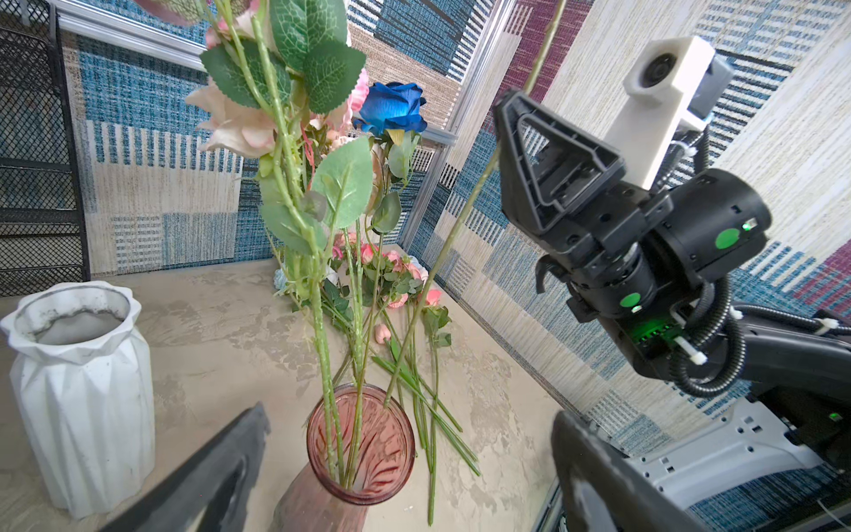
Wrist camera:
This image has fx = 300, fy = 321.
Which direction along the image's vertical axis must the gripper shift to point at the deep blue rose at column 391, row 107? Reply in plain English.
That's a move up.

how far is the empty white ribbed vase at column 78, row 391 in front of gripper along the direction its pointing
Reply in plain English.
About 0.100 metres.

Which way should I jog the tool to line it up with the empty white ribbed vase at column 78, row 391, left or right? Reply in plain English.
The answer is left.

